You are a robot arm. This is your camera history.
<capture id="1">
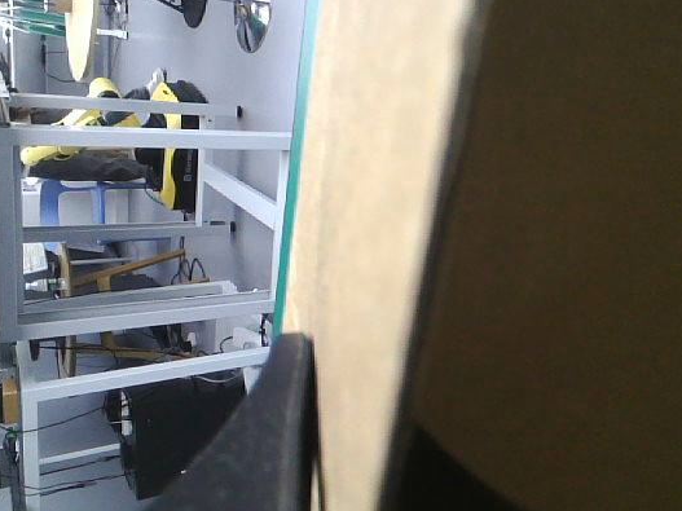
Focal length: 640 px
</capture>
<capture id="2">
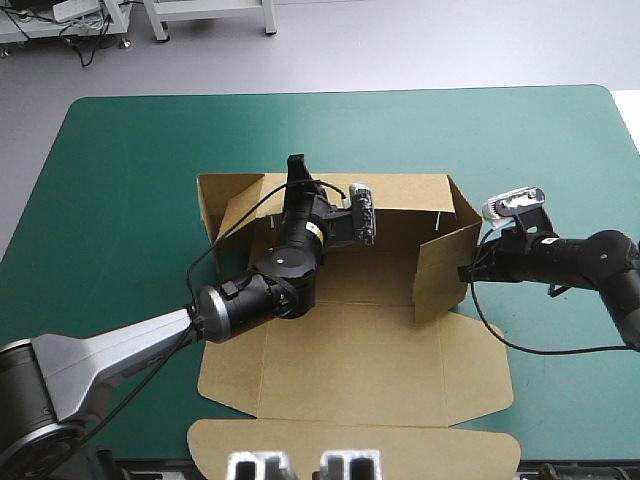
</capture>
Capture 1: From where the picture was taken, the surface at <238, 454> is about 8 cm away.
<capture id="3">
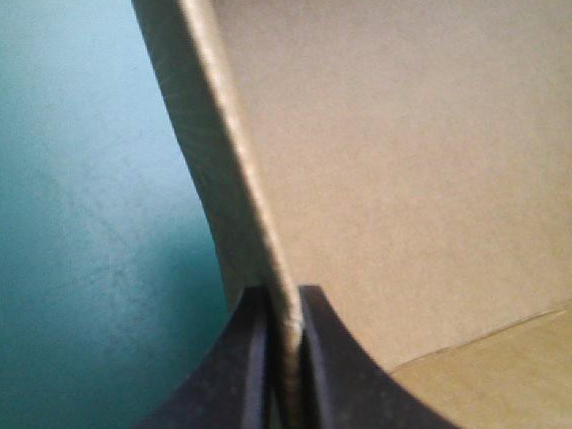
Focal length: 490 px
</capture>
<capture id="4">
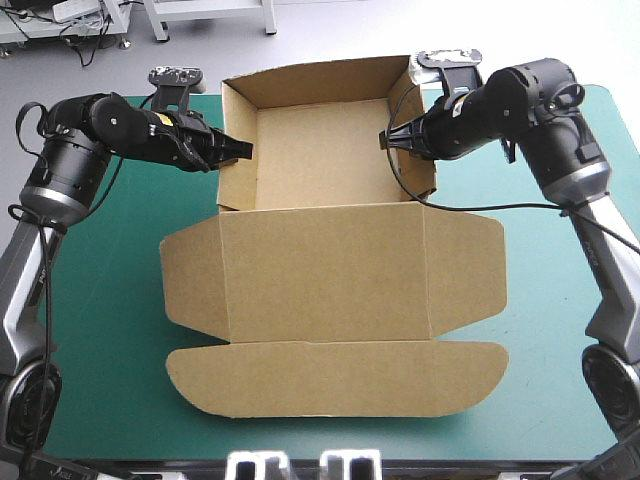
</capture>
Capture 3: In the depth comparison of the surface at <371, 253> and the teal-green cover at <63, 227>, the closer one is the surface at <371, 253>.
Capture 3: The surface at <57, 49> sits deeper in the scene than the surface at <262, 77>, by 19 cm.
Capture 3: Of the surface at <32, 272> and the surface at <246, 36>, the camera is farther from the surface at <32, 272>.
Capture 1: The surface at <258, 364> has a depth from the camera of 216 cm.
